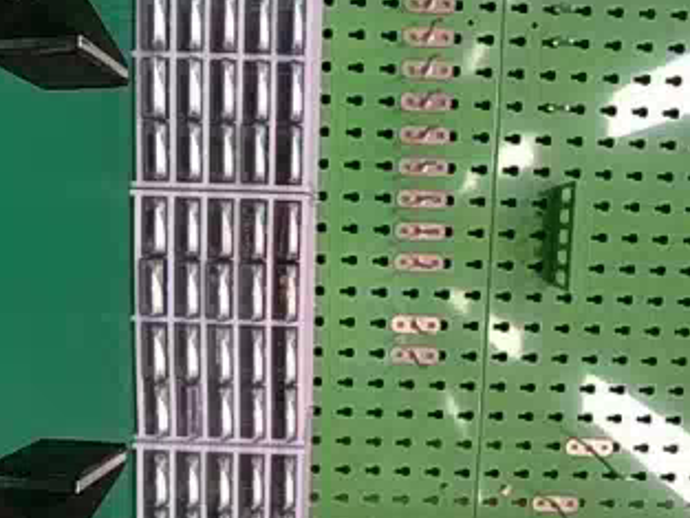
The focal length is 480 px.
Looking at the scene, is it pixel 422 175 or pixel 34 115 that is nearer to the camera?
pixel 34 115

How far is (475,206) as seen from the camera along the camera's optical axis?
2.448ft

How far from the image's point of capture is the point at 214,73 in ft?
1.96

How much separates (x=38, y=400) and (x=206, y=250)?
0.799ft

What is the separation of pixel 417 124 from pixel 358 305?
29.9cm

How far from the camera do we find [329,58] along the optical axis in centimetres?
73.9

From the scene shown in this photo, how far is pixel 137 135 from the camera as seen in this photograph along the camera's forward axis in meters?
0.60

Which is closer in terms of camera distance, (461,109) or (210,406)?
(210,406)

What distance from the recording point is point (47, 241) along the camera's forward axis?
0.45 meters

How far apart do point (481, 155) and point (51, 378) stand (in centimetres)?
63.3

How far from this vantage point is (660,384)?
0.76 m

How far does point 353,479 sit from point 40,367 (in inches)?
20.61

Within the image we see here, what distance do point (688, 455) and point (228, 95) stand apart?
905 mm

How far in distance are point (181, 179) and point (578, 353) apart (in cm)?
65.6

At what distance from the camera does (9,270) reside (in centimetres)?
39.9

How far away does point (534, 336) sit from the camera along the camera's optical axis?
757 millimetres

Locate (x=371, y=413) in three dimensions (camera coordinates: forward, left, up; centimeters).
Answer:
(78.3, -4.4, -25.5)

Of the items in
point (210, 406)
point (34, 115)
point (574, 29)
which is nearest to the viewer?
point (34, 115)

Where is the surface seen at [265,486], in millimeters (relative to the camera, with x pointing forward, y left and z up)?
(624, 104, -299)

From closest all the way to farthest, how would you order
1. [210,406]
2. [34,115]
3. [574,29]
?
[34,115] < [210,406] < [574,29]

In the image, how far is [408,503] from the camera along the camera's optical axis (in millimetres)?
783

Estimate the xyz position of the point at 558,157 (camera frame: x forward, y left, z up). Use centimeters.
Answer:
(73.8, -33.7, 16.0)

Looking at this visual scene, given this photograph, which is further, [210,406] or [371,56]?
[371,56]
